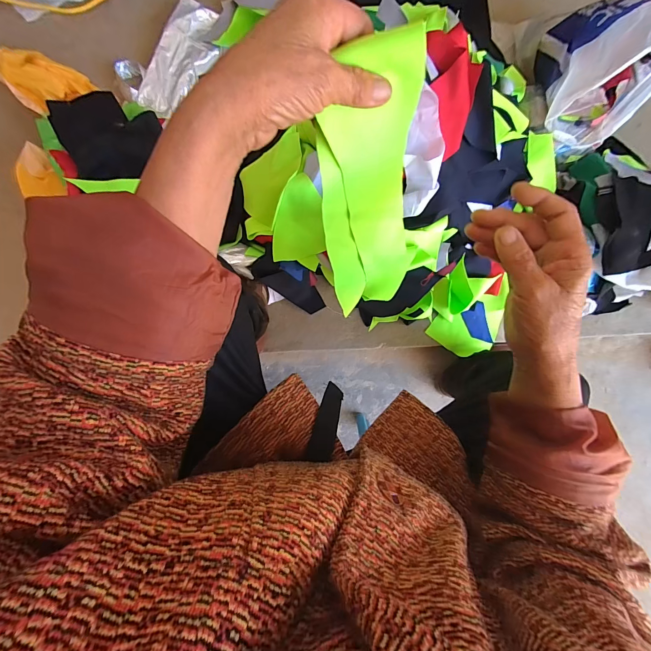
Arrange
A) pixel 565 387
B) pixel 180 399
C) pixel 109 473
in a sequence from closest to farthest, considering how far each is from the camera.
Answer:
pixel 109 473
pixel 180 399
pixel 565 387

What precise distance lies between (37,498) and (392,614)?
0.530 feet

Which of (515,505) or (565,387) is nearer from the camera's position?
(565,387)

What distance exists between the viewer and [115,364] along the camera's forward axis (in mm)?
191

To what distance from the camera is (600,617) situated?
0.216m

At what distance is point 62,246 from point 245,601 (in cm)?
19.3

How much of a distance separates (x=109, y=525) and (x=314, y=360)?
0.641 metres

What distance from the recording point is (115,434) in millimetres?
178

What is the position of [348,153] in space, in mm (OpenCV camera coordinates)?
(19, -141, 271)

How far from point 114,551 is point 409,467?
12.69 inches

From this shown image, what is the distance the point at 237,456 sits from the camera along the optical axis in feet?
1.030

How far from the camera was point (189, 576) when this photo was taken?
135 mm

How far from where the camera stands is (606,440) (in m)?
0.286

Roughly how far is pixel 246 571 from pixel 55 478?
0.098 meters

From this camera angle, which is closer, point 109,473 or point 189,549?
point 189,549

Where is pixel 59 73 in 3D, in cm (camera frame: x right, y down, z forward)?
(-47.6, -45.1, 59.3)

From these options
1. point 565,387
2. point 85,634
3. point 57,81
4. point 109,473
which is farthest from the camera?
point 57,81

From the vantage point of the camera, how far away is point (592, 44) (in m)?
0.593

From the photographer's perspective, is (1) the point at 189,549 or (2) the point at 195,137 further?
(2) the point at 195,137

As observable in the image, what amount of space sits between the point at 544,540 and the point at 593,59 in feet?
2.543

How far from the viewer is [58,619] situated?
11.0 cm

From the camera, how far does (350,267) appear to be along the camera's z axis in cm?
46.1

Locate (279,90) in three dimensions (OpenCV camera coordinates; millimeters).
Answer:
(-25, -129, 181)
